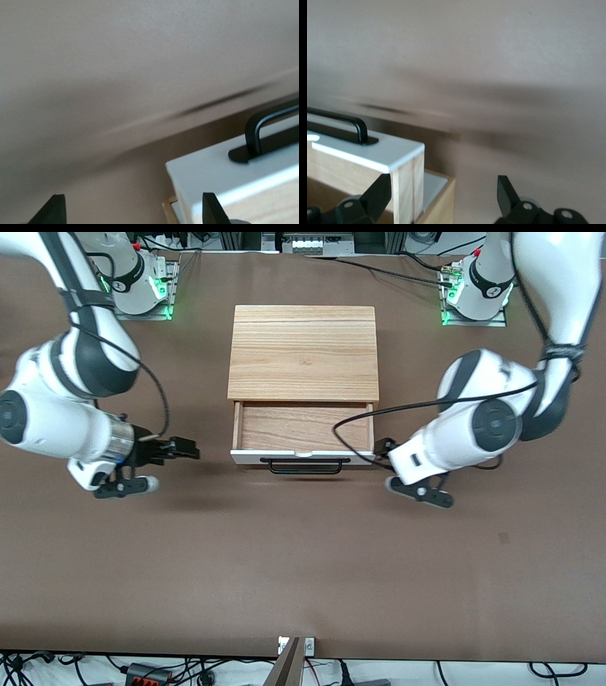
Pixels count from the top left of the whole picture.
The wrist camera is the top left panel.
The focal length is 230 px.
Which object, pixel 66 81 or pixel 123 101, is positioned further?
pixel 123 101

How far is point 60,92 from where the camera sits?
1.015ft

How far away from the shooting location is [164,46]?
1.056 ft

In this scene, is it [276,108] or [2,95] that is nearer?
[276,108]

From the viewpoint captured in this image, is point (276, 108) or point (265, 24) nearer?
point (276, 108)

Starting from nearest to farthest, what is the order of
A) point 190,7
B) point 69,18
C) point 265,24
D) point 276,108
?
point 276,108 → point 69,18 → point 190,7 → point 265,24

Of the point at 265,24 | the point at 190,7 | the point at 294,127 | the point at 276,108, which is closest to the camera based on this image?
the point at 276,108

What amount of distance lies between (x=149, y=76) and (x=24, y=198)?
25.3cm

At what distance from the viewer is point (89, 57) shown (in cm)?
30.6

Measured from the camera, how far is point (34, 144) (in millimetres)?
319

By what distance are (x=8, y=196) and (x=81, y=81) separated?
19.7cm

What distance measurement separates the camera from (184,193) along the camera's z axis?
201mm

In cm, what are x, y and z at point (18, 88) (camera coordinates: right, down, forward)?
(-16.9, -3.1, 29.8)

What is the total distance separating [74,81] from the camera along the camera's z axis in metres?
0.31

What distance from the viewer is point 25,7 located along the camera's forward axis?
27.7 centimetres

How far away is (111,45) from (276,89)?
27.2cm

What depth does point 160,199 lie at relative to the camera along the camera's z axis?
15.03 inches

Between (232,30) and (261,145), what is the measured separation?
0.19 metres

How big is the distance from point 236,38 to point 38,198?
1.238 feet

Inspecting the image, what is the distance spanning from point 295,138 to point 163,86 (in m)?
0.18

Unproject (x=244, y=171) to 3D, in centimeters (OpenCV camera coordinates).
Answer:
(8.4, 5.3, 20.3)

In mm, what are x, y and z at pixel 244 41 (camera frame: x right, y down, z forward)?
(142, -106, 344)

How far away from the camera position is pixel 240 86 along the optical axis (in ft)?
1.19
